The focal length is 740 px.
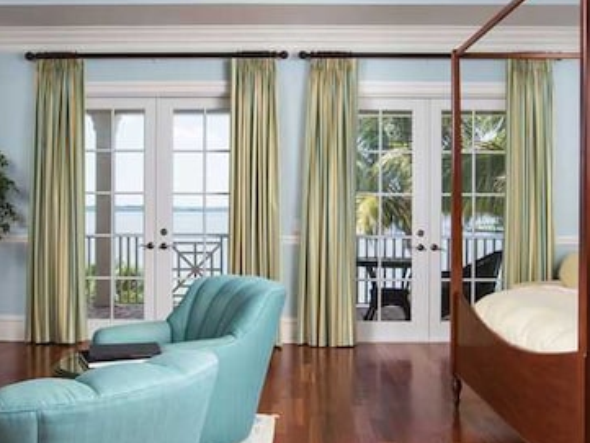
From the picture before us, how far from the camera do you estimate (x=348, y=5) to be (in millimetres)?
5353

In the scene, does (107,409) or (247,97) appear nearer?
(107,409)

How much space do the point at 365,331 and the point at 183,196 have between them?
1.91m

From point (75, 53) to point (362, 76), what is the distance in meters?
2.38

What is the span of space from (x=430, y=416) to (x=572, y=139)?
3.14m

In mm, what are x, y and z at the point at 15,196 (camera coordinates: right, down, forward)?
(-2350, -207, 6156)

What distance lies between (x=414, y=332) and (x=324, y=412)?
7.46 feet

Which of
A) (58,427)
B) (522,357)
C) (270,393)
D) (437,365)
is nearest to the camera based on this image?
(58,427)

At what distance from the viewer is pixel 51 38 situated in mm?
6115

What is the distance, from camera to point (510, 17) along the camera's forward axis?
5688 mm

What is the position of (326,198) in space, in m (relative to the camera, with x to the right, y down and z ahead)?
(0.25, -0.19, 6.01)

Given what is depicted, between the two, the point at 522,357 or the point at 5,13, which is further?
the point at 5,13

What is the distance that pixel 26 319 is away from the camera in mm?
6092

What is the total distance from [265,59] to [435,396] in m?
3.03

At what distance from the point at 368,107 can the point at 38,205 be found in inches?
112

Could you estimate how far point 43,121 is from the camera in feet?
19.8

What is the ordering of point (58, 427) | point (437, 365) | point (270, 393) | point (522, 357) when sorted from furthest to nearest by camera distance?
point (437, 365)
point (270, 393)
point (522, 357)
point (58, 427)

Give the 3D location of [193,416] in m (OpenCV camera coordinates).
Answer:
(-0.24, 0.46, 1.76)

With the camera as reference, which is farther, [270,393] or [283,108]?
[283,108]

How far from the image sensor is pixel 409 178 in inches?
245

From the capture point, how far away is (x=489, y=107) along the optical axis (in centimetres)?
621

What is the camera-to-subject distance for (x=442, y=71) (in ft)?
20.2

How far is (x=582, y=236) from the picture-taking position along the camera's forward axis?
252 centimetres
